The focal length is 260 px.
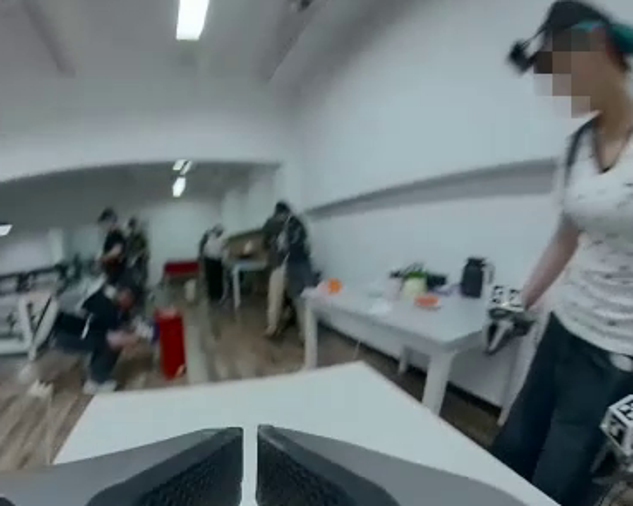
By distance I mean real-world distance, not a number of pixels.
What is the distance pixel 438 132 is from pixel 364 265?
55.01 inches

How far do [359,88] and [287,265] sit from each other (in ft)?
6.150

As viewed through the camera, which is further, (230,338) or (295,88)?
(295,88)

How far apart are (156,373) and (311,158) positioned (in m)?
3.020

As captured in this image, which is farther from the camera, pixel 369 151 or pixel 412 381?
pixel 369 151

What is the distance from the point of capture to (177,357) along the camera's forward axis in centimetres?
185.3

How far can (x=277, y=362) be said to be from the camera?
87.86 inches

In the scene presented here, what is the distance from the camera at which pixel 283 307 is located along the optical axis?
2.934 metres

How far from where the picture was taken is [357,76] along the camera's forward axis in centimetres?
240.4

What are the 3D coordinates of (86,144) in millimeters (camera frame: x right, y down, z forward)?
(-2640, -1462, 2314)

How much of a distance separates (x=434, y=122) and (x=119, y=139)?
3.264 meters

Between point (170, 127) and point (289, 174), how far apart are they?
165.9cm

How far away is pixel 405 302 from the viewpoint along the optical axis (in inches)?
53.18

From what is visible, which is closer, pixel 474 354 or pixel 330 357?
pixel 474 354

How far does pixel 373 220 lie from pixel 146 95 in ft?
10.079

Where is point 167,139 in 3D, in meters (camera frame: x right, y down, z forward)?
(-1.750, -1.479, 2.802)

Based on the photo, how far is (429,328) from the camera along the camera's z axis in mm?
916

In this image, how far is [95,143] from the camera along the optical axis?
2367 mm

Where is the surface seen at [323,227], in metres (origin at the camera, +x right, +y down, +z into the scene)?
(0.090, -0.325, 3.359)

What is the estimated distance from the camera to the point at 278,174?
369.4 centimetres

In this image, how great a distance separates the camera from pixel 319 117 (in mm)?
3047
